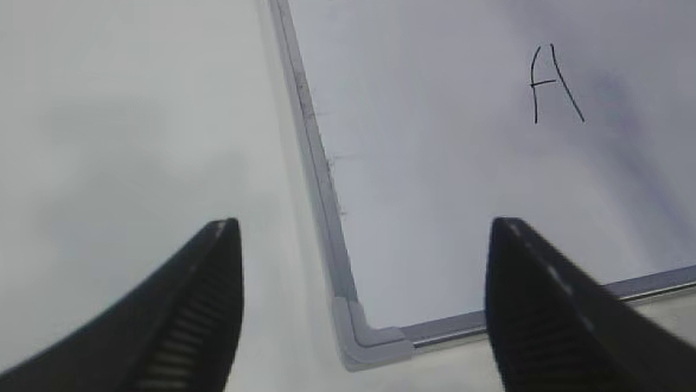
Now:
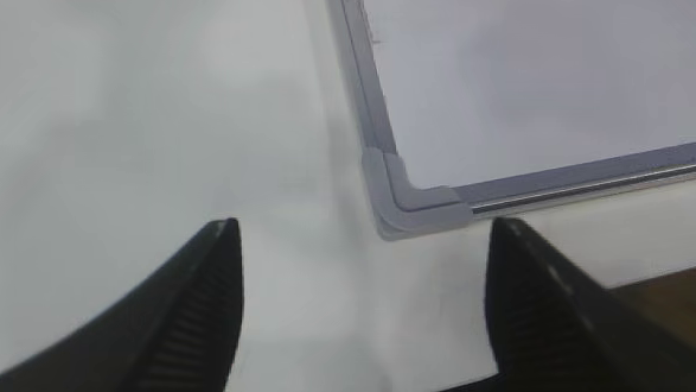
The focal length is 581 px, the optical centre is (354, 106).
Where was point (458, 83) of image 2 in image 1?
[403, 245]
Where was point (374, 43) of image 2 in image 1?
[341, 214]
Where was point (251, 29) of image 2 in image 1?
[250, 204]
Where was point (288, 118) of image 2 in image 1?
[276, 274]
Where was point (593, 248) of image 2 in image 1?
hidden
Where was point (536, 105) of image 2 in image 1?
[461, 262]
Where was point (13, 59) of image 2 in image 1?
[70, 231]
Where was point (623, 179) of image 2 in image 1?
hidden
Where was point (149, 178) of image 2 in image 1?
hidden
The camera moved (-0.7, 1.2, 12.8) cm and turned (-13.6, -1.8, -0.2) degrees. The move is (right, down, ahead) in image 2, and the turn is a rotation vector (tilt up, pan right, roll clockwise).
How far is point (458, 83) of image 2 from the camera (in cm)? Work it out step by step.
Match in image 1: (403, 245)
Lens distortion: small
With the camera's turn undone = (403, 245) rotated by (13.6, 1.8, 0.2) degrees = (420, 105)
Disparity in x = 420 − 458 = -38 px
Pixels from centre = 420 − 354 = 66 px
Depth = (focal length × move right − pixels from centre × move ahead) ÷ disparity = (581 × (-0.7) − 66 × 12.8) ÷ (-38) = (-406.7 − 844.8) ÷ (-38) = -1251.5 ÷ (-38) = 32.9 cm
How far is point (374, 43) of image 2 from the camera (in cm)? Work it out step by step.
Match in image 1: (341, 214)
Lens distortion: small
With the camera's turn undone = (341, 214) rotated by (13.6, 1.8, 0.2) degrees = (359, 75)
Disparity in y = 75 − 43 = 32 px
Pixels from centre = 75 − 106 = -31 px
Depth = (focal length × move down − pixels from centre × move ahead) ÷ disparity = (581 × 1.2 − (-31) × 12.8) ÷ 32 = (697.2 − (-396.8)) ÷ 32 = 1094 ÷ 32 = 34.2 cm
